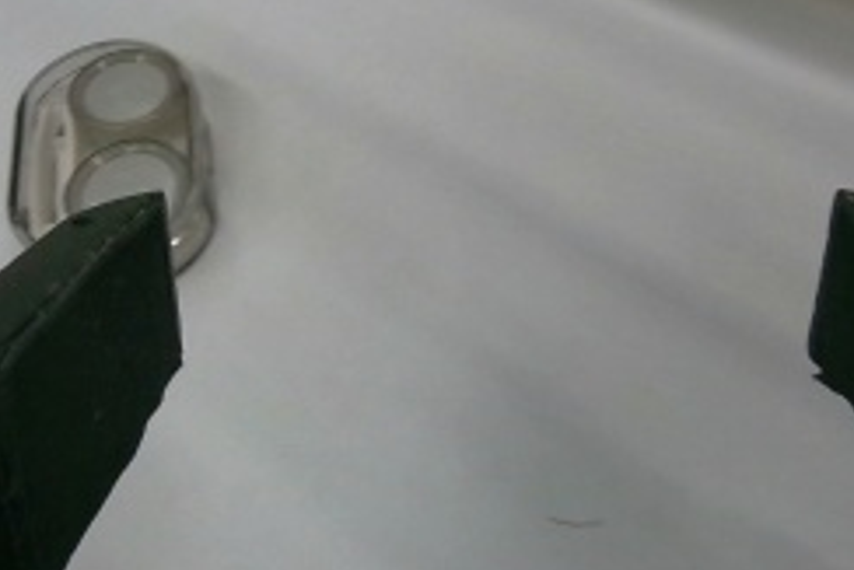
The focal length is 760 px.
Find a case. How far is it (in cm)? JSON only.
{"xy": [106, 155], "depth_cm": 16.7}
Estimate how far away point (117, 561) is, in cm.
13.2
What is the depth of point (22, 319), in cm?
6.6
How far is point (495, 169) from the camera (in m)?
0.180
